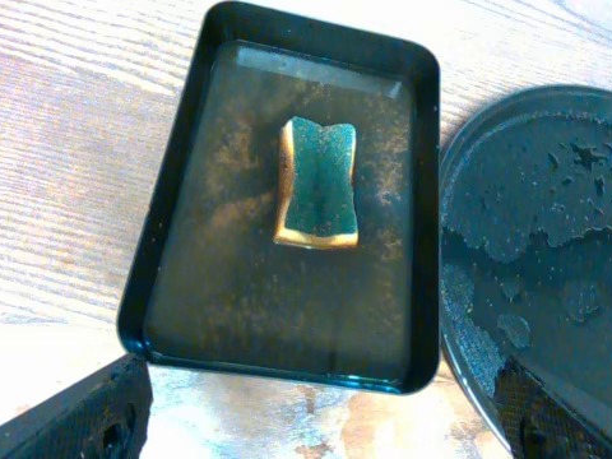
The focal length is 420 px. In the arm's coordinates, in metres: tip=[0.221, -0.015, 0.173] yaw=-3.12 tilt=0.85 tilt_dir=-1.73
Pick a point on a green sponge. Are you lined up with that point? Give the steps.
Green sponge: at (316, 225)
Going straight down, the gripper lands at: (265, 388)
Error right in the picture: about 0.025 m
Error up in the picture: about 0.100 m
Picture right, in the arm's axes = (cos(yaw), sin(yaw)) = (cos(-3.12), sin(-3.12)) = (-1.000, -0.022)
Picture up, in the arm's axes = (-sin(yaw), cos(yaw)) = (0.022, -1.000)
Move = error right * picture right + error up * picture up = 0.025 * (-1.000, -0.022) + 0.100 * (0.022, -1.000) = (-0.023, -0.101) m
New position = tip + move = (0.221, -0.015) + (-0.023, -0.101) = (0.198, -0.116) m
Length of the move = sqrt((-0.023)^2 + (-0.101)^2) = 0.104 m
Lined up (within 0.02 m)? 0.104 >= 0.02, so no
